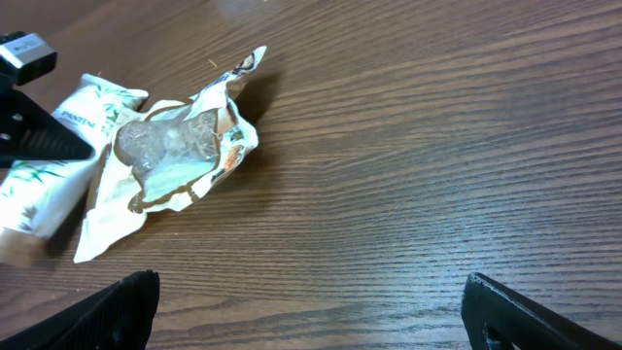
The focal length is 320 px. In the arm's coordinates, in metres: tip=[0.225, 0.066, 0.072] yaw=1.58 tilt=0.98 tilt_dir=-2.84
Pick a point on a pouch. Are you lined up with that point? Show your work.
Pouch: at (166, 155)
Going straight down, the gripper lands at: (374, 311)
Gap right in the picture ≈ -0.142 m
Gap up in the picture ≈ 0.111 m
Picture right, in the arm's axes = (cos(yaw), sin(yaw)) = (cos(1.58), sin(1.58)) = (-0.009, 1.000)
Picture up, in the arm's axes = (-sin(yaw), cos(yaw)) = (-1.000, -0.009)
Move = gap right × picture right + gap up × picture up = -0.142 × (-0.009, 1.000) + 0.111 × (-1.000, -0.009) = (-0.110, -0.143) m
Goal = tip + move = (0.225, 0.066) + (-0.110, -0.143) = (0.115, -0.077) m
Distance to move = √((-0.110)² + (-0.143)²) = 0.180 m
Lined up (within 0.02 m)? 0.180 ≥ 0.02, so no
